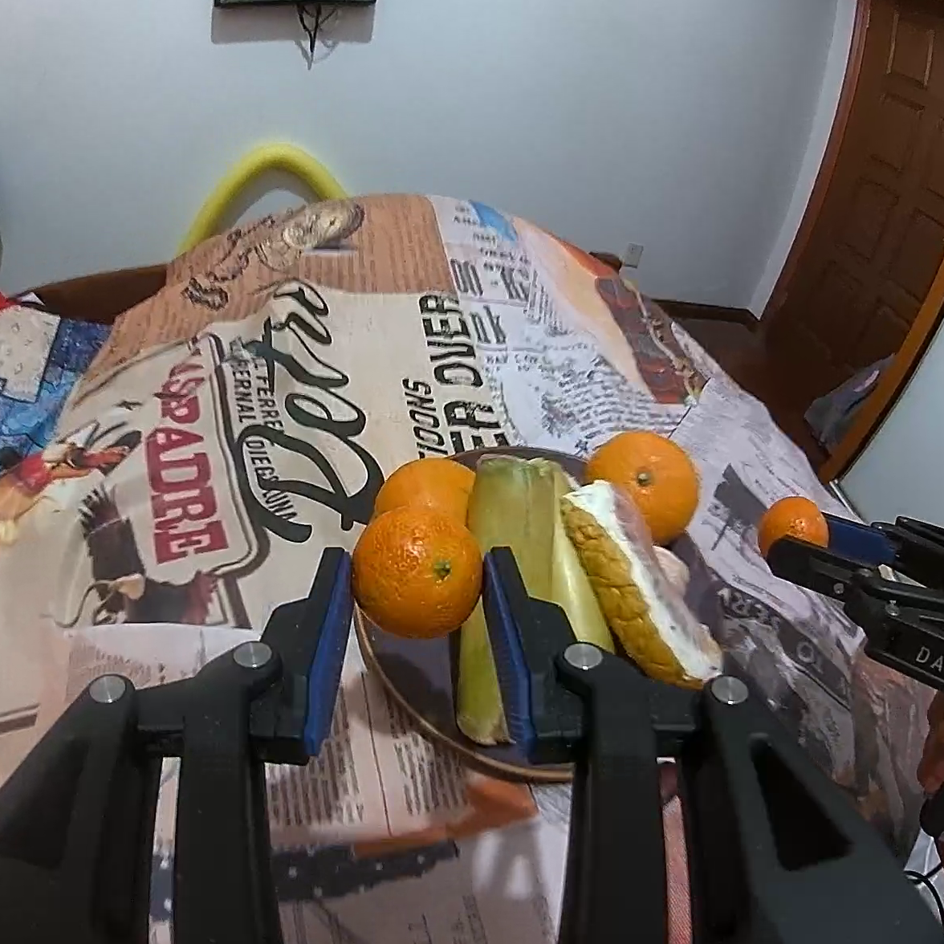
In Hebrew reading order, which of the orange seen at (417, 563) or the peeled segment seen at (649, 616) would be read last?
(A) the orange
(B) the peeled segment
A
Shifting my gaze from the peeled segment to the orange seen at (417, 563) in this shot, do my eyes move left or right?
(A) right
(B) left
B
